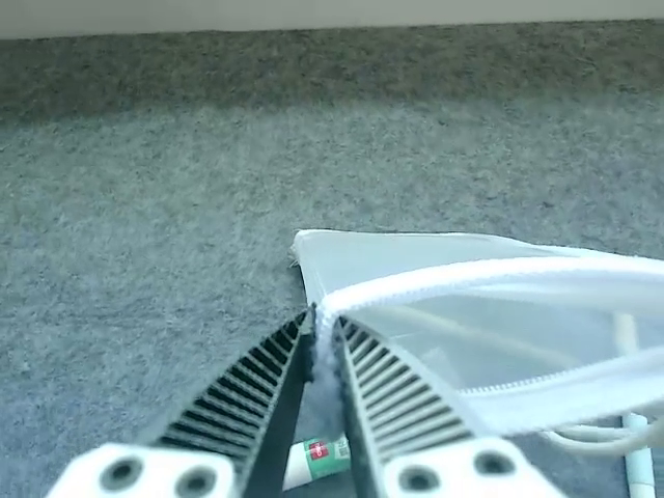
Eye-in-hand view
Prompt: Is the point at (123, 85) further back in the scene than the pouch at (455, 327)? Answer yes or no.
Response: Yes

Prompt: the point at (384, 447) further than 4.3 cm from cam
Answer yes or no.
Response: Yes

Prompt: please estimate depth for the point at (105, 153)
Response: 37.9 cm

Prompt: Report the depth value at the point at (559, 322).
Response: 28.1 cm

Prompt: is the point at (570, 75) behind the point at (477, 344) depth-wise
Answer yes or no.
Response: Yes

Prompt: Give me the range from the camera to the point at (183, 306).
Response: 30.8 cm

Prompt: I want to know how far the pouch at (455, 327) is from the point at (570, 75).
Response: 26.8 cm

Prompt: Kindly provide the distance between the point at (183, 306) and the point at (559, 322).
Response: 23.5 cm

